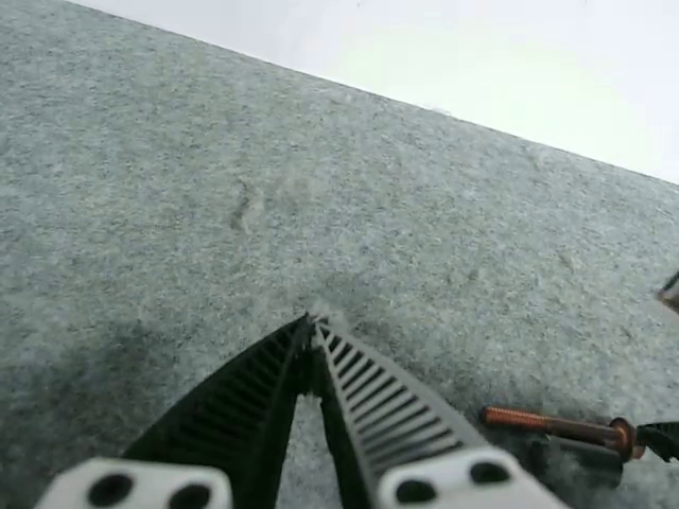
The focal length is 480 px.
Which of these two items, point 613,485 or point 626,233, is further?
point 626,233

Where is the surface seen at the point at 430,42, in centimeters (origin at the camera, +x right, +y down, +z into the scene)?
(7.5, -17.8, 40.0)

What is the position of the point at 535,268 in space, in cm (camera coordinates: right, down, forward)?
(12.6, 0.8, 30.9)

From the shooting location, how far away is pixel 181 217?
273mm

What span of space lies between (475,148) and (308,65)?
16.7cm

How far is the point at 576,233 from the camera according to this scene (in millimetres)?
347

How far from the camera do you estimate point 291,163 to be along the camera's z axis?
0.33 meters

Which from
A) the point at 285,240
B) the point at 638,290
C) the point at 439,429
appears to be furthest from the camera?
the point at 638,290

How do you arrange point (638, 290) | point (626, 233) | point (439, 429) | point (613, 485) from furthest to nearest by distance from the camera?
point (626, 233) > point (638, 290) > point (613, 485) > point (439, 429)

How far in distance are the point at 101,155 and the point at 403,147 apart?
0.21 metres

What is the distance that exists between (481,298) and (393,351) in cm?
7.2

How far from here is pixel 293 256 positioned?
0.27 metres

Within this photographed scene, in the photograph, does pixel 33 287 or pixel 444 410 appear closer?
pixel 444 410

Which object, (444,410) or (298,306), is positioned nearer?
(444,410)

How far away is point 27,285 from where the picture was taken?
0.728 feet

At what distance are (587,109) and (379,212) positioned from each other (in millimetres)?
231

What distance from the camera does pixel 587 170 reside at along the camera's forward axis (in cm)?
41.7

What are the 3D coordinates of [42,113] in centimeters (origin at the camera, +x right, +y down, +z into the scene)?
(-19.3, -9.2, 31.2)

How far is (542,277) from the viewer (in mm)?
304

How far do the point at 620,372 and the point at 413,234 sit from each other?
138mm

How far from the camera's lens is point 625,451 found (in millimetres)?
215

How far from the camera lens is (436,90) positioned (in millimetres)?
425

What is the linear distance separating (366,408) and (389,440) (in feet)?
0.04
